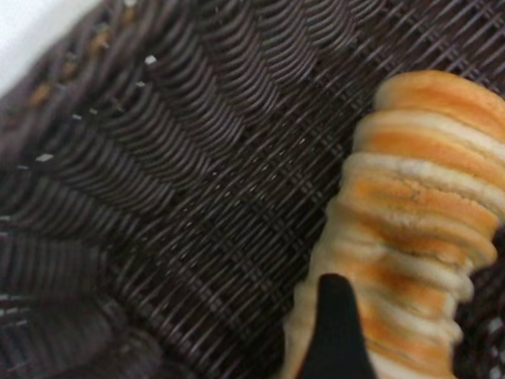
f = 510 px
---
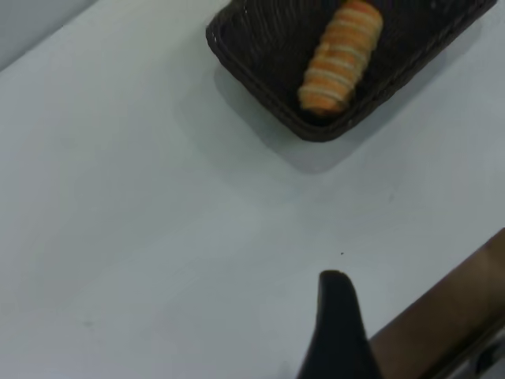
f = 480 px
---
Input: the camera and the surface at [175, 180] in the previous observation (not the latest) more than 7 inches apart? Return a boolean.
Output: true
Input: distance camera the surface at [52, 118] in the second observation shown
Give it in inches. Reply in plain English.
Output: The camera is separated from the surface at [52, 118] in the second observation shown by 24.5 inches.
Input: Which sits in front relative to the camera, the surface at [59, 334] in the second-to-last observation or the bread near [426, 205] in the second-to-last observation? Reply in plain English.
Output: Of the surface at [59, 334] in the second-to-last observation and the bread near [426, 205] in the second-to-last observation, the camera is closer to the bread near [426, 205] in the second-to-last observation.
